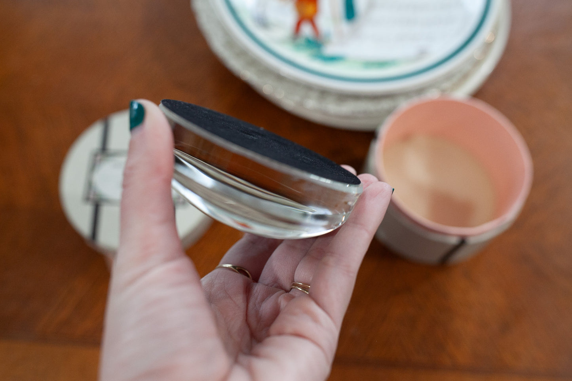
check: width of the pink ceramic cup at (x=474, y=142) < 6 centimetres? no
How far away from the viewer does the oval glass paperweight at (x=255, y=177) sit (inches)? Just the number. 7.4
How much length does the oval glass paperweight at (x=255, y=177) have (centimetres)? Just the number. 8.0
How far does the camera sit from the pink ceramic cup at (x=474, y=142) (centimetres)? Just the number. 33.9
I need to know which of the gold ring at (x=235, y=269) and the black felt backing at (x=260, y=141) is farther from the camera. gold ring
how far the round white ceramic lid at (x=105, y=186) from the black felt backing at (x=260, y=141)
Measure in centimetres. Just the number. 15.9
